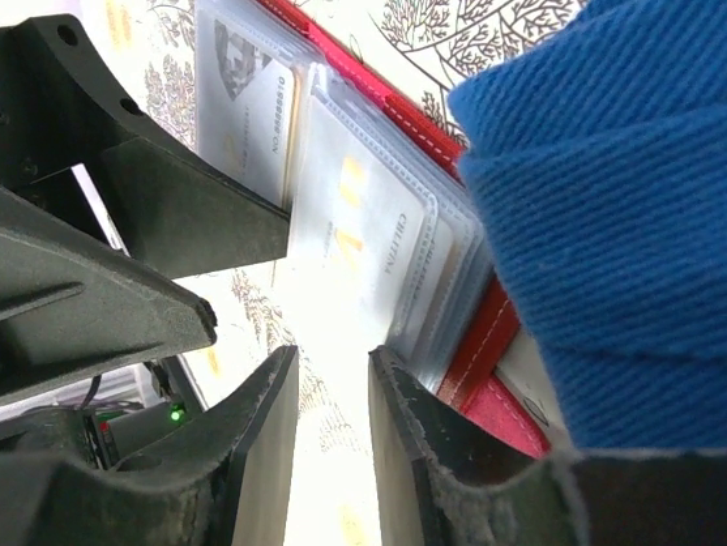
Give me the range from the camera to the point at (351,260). It's 15.9cm away.
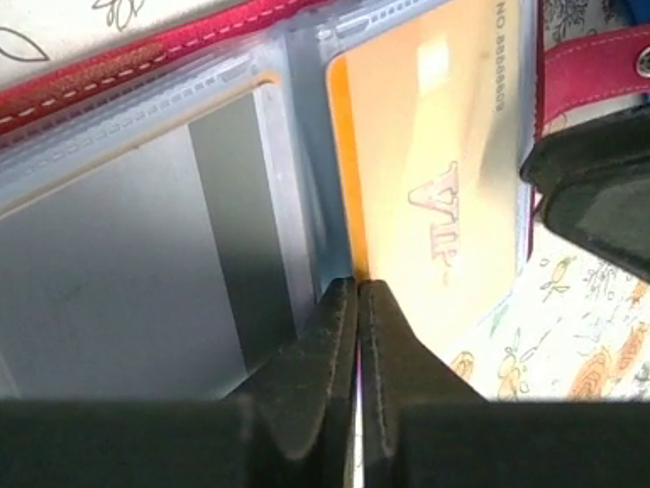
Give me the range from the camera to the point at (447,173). It's 15.4cm away.
